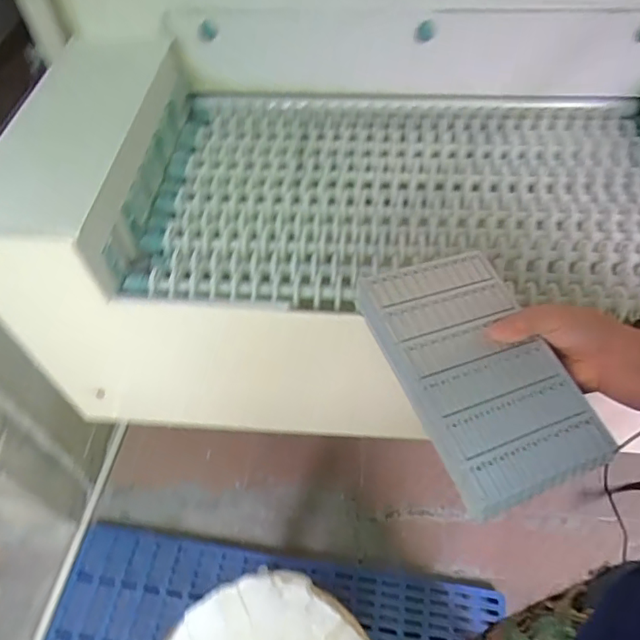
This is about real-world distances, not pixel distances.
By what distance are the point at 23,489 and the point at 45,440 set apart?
0.11 metres

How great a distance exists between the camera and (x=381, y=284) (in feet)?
1.41

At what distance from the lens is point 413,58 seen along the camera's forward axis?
32.74 inches

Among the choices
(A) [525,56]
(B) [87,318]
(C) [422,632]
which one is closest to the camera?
(B) [87,318]

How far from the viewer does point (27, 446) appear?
114.5cm

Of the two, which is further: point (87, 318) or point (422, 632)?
point (422, 632)

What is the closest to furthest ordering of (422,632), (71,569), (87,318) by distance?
(87,318) → (422,632) → (71,569)

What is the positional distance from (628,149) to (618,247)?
8.00 inches

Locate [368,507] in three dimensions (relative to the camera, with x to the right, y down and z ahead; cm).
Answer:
(12.3, 48.1, 136.0)

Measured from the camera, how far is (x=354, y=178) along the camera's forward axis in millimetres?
740

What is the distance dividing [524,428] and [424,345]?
92mm

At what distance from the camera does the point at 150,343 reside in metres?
0.69

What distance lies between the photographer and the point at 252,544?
4.397 feet

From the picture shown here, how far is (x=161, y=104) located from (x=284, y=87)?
30.2 centimetres

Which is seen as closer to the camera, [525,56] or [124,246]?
[124,246]

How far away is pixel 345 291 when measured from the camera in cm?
61.8

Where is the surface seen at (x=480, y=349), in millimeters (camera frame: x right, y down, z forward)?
(125, 23, 412)

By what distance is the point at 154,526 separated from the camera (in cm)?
139.4

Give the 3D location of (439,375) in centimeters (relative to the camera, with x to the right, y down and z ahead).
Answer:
(8.9, 4.1, 39.3)

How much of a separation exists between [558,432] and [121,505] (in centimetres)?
128.0

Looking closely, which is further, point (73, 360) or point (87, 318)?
point (73, 360)

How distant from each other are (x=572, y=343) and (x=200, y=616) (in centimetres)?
54.4

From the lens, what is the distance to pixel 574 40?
770mm
